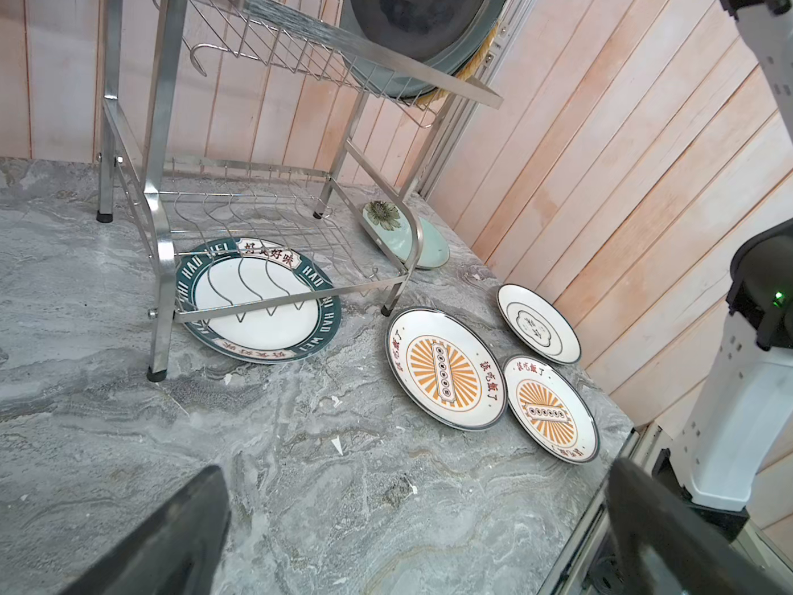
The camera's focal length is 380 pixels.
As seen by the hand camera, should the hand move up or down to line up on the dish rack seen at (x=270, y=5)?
Up
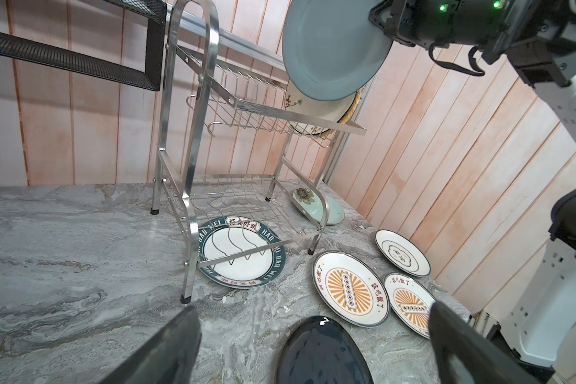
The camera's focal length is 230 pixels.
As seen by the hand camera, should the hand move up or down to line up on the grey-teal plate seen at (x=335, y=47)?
Up
